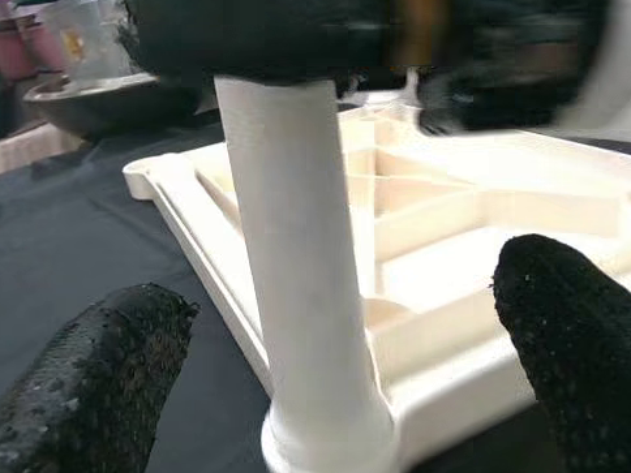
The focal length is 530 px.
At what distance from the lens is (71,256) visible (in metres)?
0.45

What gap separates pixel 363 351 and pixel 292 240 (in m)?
0.05

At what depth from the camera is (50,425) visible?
5.8 centimetres

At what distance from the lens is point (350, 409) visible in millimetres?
172

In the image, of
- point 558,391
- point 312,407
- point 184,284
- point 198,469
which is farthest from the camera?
point 184,284

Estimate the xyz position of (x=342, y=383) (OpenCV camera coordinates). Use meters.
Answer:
(0.008, 0.046, 0.165)

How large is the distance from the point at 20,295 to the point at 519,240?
1.317ft

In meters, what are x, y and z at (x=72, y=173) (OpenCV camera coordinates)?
(-0.307, -0.079, 0.670)

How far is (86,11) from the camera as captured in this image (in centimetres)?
77.9

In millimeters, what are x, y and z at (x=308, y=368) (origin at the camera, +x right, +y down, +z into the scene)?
(-2, 40, 160)

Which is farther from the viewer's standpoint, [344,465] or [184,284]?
[184,284]

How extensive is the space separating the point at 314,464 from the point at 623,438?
0.426 ft

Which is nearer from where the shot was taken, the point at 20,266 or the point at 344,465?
the point at 344,465

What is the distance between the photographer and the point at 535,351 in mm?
88

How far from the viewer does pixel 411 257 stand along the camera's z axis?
1.047 ft

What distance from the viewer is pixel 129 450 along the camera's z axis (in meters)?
0.07

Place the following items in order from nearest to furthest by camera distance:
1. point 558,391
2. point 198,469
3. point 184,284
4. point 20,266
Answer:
point 558,391 → point 198,469 → point 184,284 → point 20,266

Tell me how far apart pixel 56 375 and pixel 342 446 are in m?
0.13

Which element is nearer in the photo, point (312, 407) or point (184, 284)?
point (312, 407)

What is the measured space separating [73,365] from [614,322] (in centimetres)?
7.0

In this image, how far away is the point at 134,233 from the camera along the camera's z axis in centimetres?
47.3

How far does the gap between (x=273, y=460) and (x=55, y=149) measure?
3.253ft

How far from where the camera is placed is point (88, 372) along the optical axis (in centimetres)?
6.6
